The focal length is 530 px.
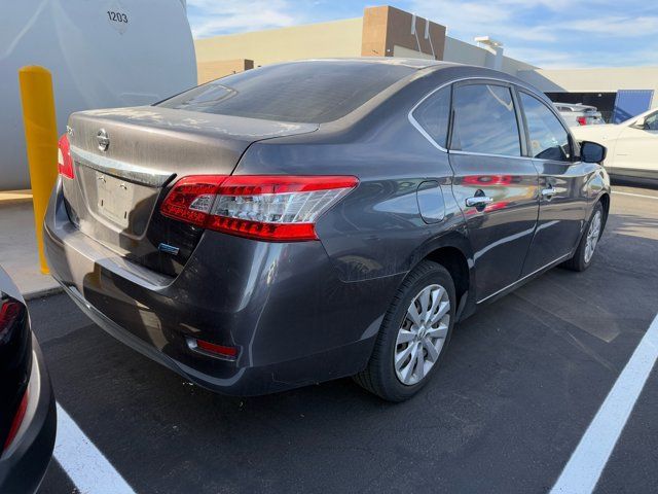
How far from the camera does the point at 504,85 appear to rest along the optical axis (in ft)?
11.2

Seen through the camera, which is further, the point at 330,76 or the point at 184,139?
the point at 330,76

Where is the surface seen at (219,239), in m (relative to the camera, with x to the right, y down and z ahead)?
(-0.40, -0.03, 1.90)

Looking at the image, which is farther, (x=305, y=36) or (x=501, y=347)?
(x=305, y=36)

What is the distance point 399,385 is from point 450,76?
167cm

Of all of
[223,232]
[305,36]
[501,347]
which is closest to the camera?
[223,232]

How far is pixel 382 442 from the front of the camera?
8.06 ft

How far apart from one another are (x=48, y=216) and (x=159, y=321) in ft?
3.92

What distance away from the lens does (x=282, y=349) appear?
2.00m

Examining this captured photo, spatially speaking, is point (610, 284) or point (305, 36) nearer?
point (610, 284)

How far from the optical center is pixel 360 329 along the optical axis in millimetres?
2258

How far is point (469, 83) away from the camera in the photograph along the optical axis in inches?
119

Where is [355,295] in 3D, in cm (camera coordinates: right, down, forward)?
(11, 20, 216)

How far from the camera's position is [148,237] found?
6.96ft

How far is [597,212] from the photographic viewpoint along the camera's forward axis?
5.02 metres

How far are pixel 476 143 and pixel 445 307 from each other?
0.95 m

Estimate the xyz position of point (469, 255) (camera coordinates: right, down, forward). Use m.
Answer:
(0.77, 0.05, 2.87)

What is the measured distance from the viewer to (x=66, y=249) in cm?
248

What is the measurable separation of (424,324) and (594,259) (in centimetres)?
378

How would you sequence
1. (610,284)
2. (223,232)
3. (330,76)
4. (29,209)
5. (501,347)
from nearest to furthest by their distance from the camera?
(223,232) → (330,76) → (501,347) → (610,284) → (29,209)

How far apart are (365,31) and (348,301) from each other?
25.8 m

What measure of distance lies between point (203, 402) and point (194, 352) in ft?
2.49

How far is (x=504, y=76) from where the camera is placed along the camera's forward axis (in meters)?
3.47
